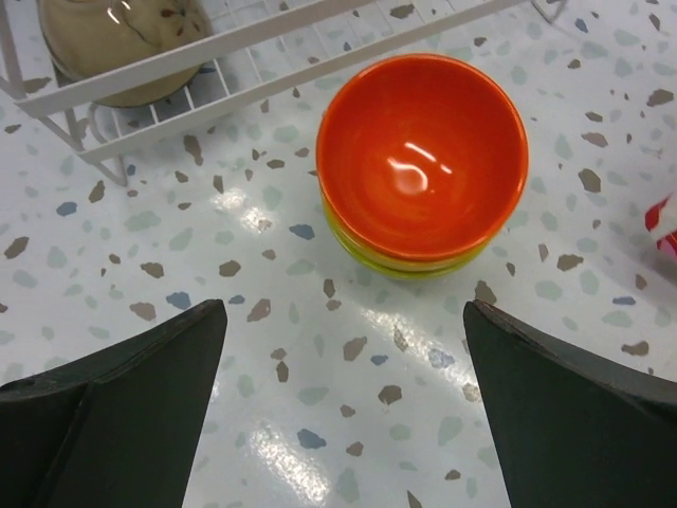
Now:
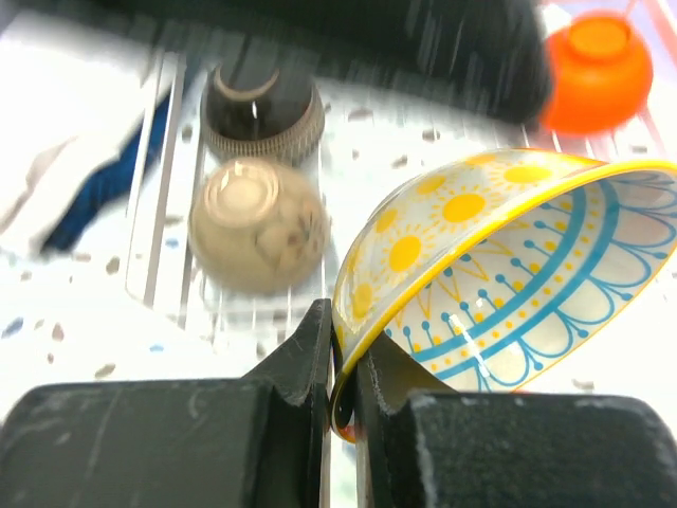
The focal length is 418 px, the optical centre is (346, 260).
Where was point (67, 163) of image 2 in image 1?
out of view
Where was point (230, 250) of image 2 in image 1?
[98, 34]
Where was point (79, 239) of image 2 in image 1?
out of view
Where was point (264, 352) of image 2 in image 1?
[184, 175]
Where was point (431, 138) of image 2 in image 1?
out of view
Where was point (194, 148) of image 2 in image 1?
[30, 3]
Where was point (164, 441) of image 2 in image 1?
on the gripper
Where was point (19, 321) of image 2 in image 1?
out of view
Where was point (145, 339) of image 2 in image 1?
[49, 203]
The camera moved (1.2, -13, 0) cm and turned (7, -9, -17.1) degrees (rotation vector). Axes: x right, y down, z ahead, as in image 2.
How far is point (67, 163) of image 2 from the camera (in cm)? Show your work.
Same point in image 1: out of view, so can't triangulate
Depth by eye ≈ 38.9 cm
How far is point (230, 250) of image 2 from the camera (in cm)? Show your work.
Same point in image 1: (98, 34)
Lens distortion: small
Without the rotation = (98, 34) rotated by (-7, 9, 17.1) degrees = (250, 62)
Shift in y = 62 - 250 = -188 px
Pixels from centre = 62 - 260 = -198 px
Depth = (focal length × move down - pixels from centre × move ahead) / shift = (418 × (-13) - (-198) × 0) / (-188) = (-5434 - 0) / (-188) = -5434 / (-188) = 28.9 cm
